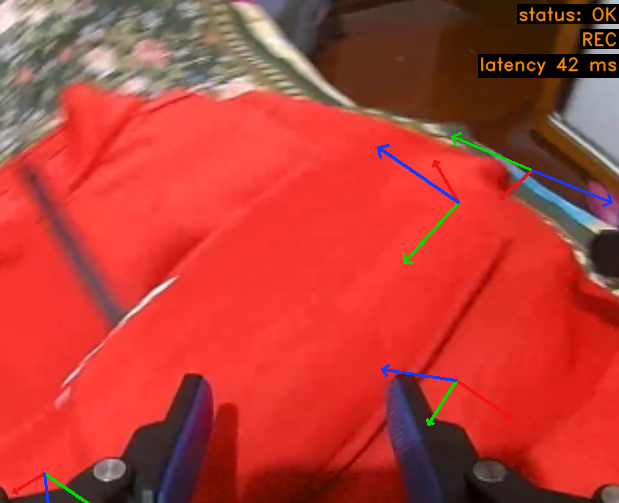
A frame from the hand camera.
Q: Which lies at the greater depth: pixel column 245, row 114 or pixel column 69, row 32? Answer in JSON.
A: {"answer": "pixel column 69, row 32"}
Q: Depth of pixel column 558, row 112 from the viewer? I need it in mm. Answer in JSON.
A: {"answer_mm": 1086}
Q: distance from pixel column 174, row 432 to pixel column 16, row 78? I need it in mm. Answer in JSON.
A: {"answer_mm": 554}
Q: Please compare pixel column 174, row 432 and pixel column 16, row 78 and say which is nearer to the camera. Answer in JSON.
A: {"answer": "pixel column 174, row 432"}
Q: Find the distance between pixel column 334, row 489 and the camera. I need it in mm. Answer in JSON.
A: {"answer_mm": 111}
